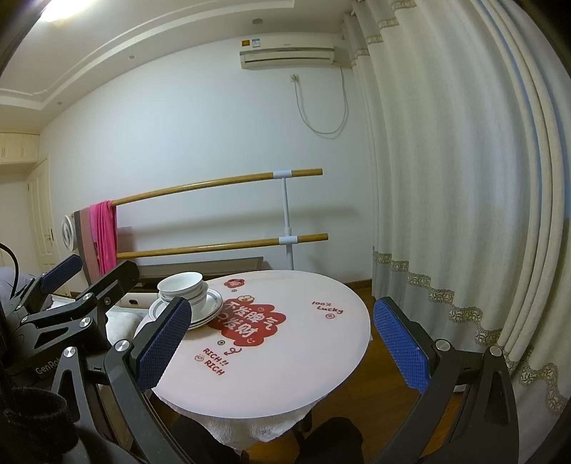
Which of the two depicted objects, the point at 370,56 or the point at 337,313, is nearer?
the point at 337,313

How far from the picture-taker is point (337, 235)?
1.837 metres

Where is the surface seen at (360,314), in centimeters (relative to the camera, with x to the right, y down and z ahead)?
(18.8, 18.6, 46.7)

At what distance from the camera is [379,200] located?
5.020ft

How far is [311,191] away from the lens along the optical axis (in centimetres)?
176.1

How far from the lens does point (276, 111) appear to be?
1.630 meters

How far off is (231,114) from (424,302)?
1.977 meters

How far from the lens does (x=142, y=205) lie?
5.704 ft

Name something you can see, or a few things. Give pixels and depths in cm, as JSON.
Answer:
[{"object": "round tabletop", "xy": [303, 357], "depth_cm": 35.8}]

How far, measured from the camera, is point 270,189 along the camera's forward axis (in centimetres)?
175.0

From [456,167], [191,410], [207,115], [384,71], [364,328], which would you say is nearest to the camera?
[191,410]

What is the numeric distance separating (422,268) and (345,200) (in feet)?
2.929

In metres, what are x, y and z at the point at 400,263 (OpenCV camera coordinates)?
(0.821, 0.197, 1.342)

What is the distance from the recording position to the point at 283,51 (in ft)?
4.830

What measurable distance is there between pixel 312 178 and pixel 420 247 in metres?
1.007

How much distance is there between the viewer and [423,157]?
980 mm

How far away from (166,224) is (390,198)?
1882 mm

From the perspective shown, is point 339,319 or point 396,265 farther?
point 396,265
